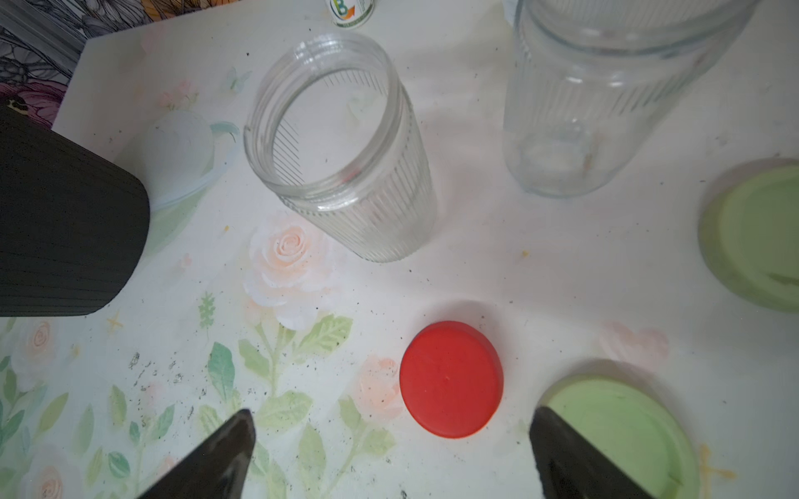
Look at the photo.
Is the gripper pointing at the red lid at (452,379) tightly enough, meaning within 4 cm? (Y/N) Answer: N
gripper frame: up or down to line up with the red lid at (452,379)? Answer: down
